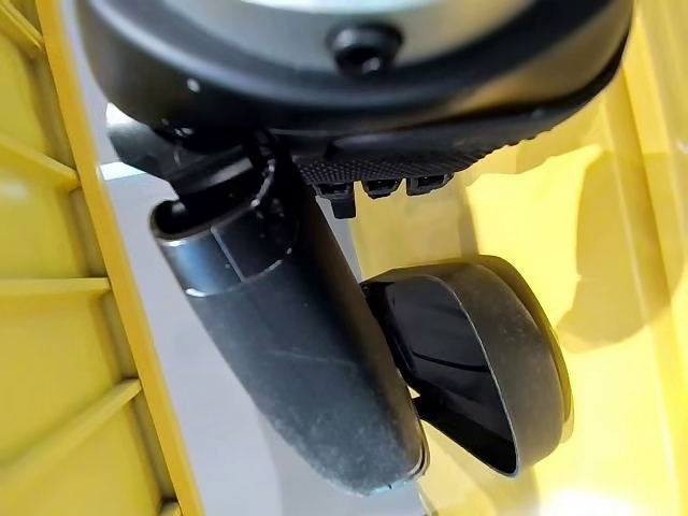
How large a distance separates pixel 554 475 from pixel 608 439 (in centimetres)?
6.3

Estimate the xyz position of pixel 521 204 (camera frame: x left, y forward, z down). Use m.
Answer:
(-0.094, 0.171, -0.034)

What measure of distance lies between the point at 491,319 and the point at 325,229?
13.4cm

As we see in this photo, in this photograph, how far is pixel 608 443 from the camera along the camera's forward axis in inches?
6.09

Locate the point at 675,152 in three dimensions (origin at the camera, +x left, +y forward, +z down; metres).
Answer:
(-0.110, 0.105, -0.039)

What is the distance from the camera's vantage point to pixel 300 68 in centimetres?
4.2

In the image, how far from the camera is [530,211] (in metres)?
0.167

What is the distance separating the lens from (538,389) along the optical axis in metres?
0.162

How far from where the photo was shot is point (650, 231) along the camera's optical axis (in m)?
0.118

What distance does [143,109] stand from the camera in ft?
0.155

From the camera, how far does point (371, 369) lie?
0.065m

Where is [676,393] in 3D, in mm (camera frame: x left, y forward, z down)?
(-128, 122, 48)

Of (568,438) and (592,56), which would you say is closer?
(592,56)

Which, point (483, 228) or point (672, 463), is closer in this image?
point (672, 463)

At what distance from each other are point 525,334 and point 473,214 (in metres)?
0.082

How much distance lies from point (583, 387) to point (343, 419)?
0.157 meters

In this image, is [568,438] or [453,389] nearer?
[568,438]

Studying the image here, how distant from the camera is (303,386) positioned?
0.200ft

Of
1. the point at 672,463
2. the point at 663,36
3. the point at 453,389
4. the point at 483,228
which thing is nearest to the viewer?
the point at 663,36

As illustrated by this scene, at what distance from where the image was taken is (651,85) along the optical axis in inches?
4.14

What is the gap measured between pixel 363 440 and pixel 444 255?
216mm

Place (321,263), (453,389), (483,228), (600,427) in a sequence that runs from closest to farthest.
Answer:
(321,263), (600,427), (483,228), (453,389)
